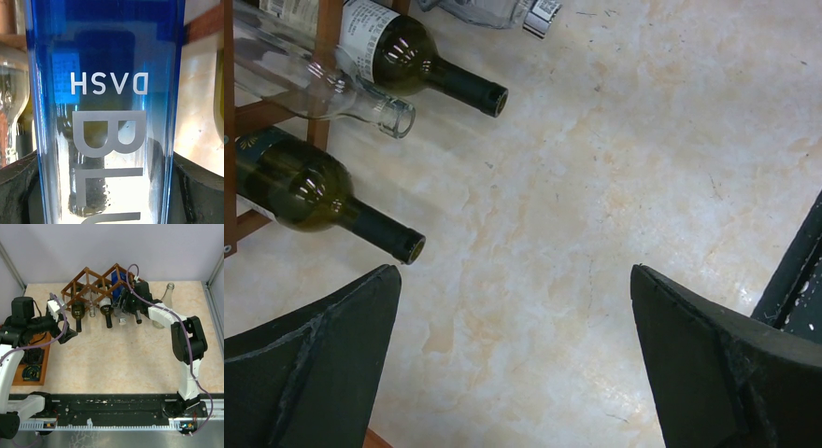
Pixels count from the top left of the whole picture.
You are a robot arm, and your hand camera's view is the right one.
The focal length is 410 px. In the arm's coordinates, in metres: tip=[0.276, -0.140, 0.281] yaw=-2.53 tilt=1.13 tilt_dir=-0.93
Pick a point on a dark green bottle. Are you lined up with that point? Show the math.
Dark green bottle: at (296, 186)
Where the gripper would land if it went straight down: (531, 312)
Offset right in the image ≈ -0.190 m
Offset up in the image ≈ 0.097 m
Image right, in the arm's axes = (cos(yaw), sin(yaw)) = (cos(-2.53), sin(-2.53)) = (-0.819, -0.574)
Image up, in the arm's axes = (-sin(yaw), cos(yaw)) = (0.574, -0.819)
Move = offset right · image right + offset up · image up = -0.190 · (-0.819, -0.574) + 0.097 · (0.574, -0.819) = (0.211, 0.030) m
Goal = tip + move = (0.276, -0.140) + (0.211, 0.030) = (0.487, -0.110) m
Distance to move = √(0.211² + 0.030²) = 0.213 m
Lined up (within 0.02 m)? 0.213 ≥ 0.02, so no
